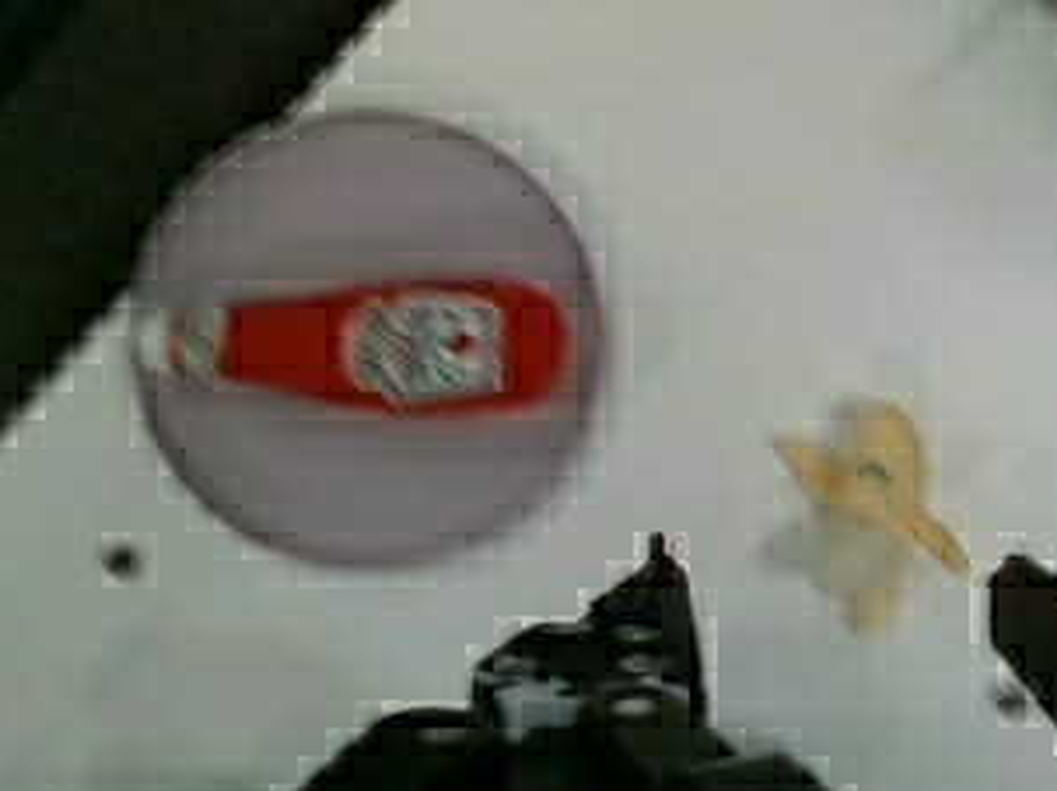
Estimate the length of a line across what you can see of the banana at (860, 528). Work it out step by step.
Actual span: about 10.0 cm
Edge pixels: (813, 438), (898, 599)
Apparent span = sqrt((898 - 813)^2 + (599 - 438)^2) = 182 px
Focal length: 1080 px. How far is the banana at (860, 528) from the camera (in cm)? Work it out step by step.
Distance = focal length * actual span / apparent span = 1080 * 10.0 / 182 = 59.3 cm
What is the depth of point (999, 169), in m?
0.59
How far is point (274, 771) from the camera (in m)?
0.56
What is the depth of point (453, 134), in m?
0.57
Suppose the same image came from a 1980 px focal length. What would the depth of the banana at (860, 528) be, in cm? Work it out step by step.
Distance = focal length * actual span / apparent span = 1980 * 10.0 / 182 = 108.8 cm
